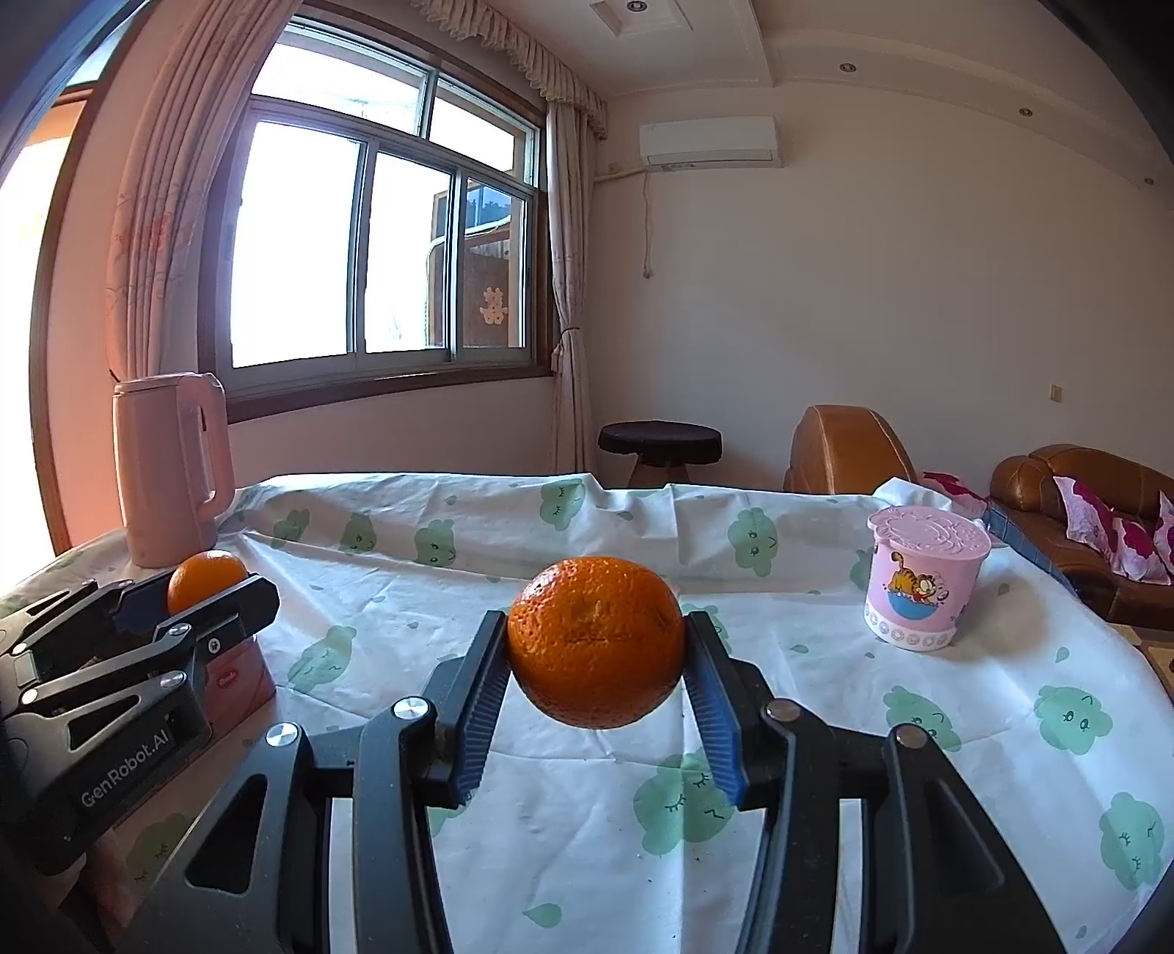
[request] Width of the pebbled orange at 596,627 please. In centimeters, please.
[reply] The pebbled orange at 596,627: about 4.3 centimeters.
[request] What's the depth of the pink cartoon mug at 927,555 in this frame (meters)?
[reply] 0.234 meters or so.
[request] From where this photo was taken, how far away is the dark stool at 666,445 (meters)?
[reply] About 1.962 meters from the camera.
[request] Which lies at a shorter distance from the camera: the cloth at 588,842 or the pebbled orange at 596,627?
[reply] The pebbled orange is closest.
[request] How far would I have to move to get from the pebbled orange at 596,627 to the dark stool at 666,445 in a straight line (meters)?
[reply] I'd say 1.915 meters.
